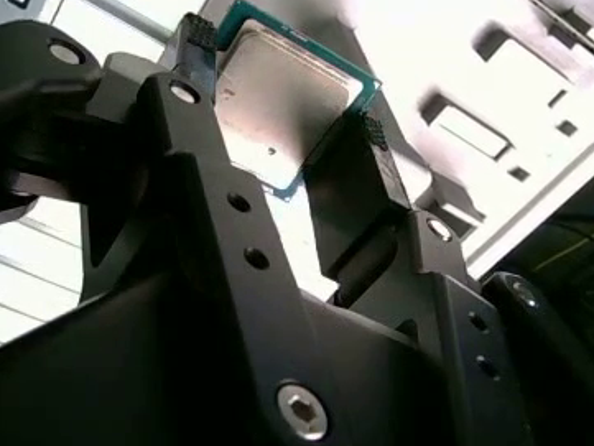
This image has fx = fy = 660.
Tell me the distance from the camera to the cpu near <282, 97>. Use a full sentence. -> Along the camera's viewing axis, the cpu near <282, 97> is 15.0cm out.
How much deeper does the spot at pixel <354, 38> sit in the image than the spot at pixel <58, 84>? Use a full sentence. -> Behind the spot at pixel <58, 84>, at a greater camera distance, sits the spot at pixel <354, 38>, by 24.6cm.
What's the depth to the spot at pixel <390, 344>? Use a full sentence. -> Along the camera's viewing axis, the spot at pixel <390, 344> is 9.8cm out.
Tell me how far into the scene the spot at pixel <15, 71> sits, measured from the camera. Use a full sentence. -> The estimated depth of the spot at pixel <15, 71> from the camera is 9.4cm.
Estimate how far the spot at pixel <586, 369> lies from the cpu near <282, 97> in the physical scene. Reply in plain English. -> Straight-line distance, the cpu near <282, 97> to the spot at pixel <586, 369>: 8.2cm.
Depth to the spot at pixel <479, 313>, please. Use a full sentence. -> The range from the camera to the spot at pixel <479, 313> is 10.8cm.
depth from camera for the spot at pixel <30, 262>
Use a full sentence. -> The distance between the lens and the spot at pixel <30, 262> is 43.6cm.
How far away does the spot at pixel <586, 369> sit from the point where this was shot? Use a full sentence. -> The spot at pixel <586, 369> is at a depth of 12.0cm.
